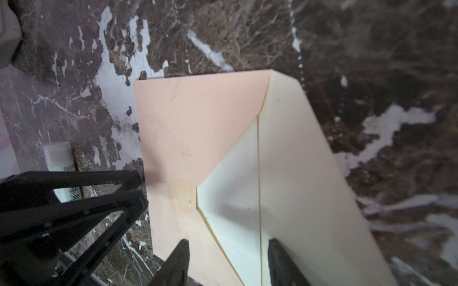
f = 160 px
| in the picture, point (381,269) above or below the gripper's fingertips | below |
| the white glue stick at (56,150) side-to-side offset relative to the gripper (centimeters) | 21.6 left |
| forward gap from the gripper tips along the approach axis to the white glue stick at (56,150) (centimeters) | 11.9 |
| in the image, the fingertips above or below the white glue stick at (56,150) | below |
